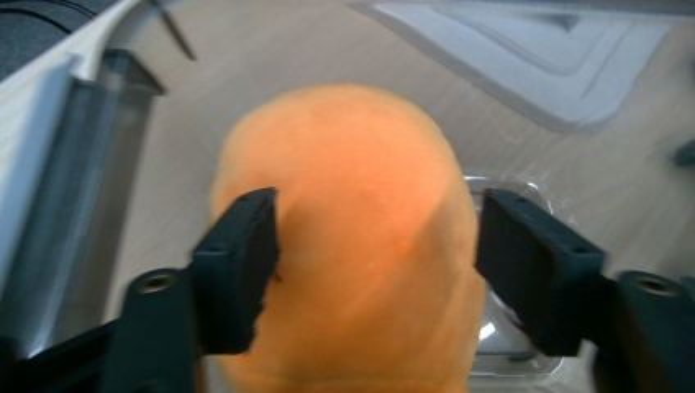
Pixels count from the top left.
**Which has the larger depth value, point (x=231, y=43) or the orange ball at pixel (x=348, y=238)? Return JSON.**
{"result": "point (x=231, y=43)"}

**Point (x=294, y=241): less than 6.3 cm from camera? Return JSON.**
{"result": false}

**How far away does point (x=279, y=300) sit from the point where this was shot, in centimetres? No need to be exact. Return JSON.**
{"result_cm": 9}

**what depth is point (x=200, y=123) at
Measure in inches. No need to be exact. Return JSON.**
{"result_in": 10}

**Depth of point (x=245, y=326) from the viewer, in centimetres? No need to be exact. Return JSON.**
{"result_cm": 7}

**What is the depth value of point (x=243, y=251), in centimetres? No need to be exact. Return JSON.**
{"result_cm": 7}

